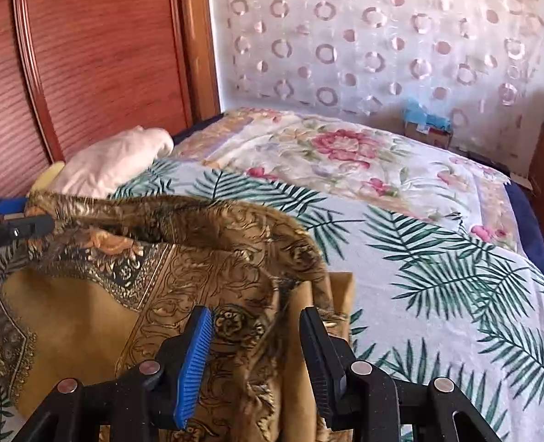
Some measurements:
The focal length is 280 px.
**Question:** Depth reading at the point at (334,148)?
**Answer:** Approximately 1080 mm.

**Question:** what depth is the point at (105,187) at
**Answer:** Approximately 343 mm.

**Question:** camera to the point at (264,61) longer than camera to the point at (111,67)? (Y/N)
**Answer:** Y.

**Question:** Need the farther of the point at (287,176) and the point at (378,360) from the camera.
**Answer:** The point at (287,176).

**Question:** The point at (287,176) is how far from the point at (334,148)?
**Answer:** Approximately 297 mm.

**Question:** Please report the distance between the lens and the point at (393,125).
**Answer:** Approximately 1765 mm.

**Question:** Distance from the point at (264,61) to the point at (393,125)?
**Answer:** Approximately 1007 mm.

